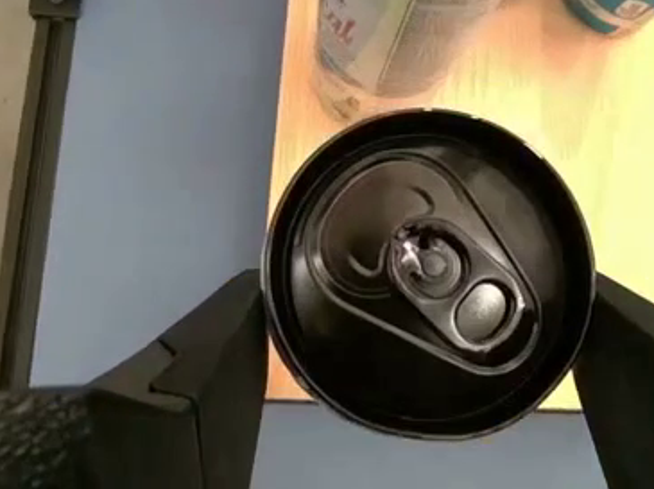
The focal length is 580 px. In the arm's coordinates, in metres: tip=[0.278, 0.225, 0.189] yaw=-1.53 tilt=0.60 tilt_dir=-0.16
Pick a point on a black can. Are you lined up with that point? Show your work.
Black can: pixel (427, 257)
Where the gripper would land if lowered straight down: (426, 295)
Error right in the image ≈ -0.004 m
Error up in the image ≈ 0.005 m
Image right, in the arm's axes = (cos(yaw), sin(yaw)) = (cos(-1.53), sin(-1.53)) = (0.041, -0.999)
Image up, in the arm's axes = (-sin(yaw), cos(yaw)) = (0.999, 0.041)
Move = error right × image right + error up × image up = -0.004 × (0.041, -0.999) + 0.005 × (0.999, 0.041) = (0.005, 0.004) m
Target = tip + move = (0.278, 0.225) + (0.005, 0.004) = (0.283, 0.229) m
Distance to move = √(0.005² + 0.004²) = 0.006 m
Lined up (within 0.02 m)? 0.006 < 0.02, so yes
